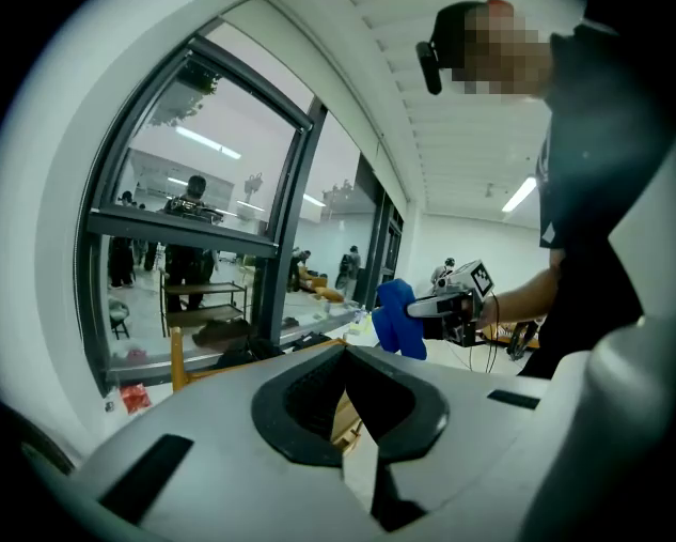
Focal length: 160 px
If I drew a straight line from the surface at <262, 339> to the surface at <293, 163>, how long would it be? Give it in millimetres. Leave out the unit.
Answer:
1023
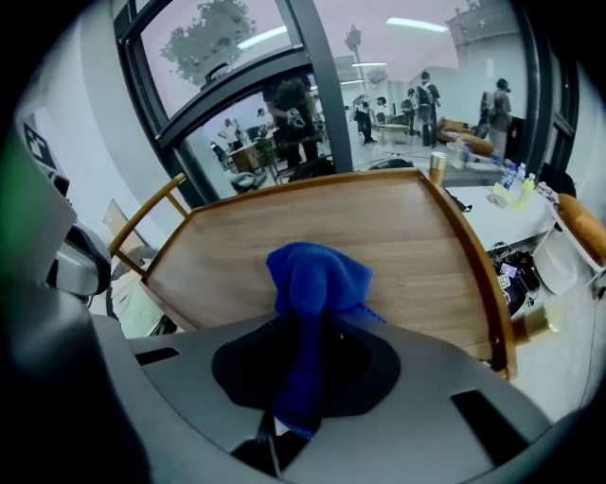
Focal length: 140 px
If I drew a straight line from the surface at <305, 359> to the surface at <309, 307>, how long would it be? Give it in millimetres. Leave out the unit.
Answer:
47
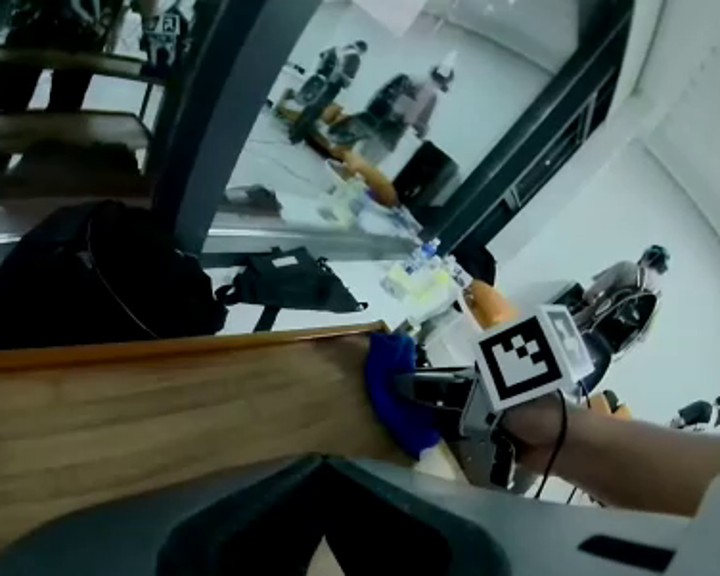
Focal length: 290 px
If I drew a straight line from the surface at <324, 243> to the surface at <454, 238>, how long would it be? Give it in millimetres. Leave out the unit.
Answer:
1119
